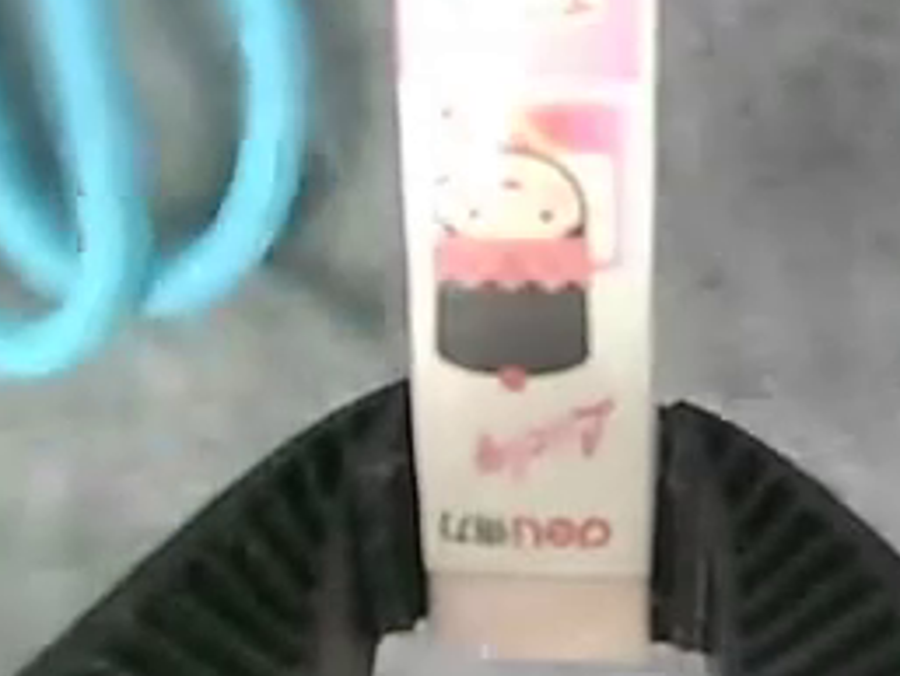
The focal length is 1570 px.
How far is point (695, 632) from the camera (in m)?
0.118
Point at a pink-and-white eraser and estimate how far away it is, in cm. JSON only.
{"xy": [530, 162], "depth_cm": 11.1}
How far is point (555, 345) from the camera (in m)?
0.117
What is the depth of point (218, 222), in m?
0.160
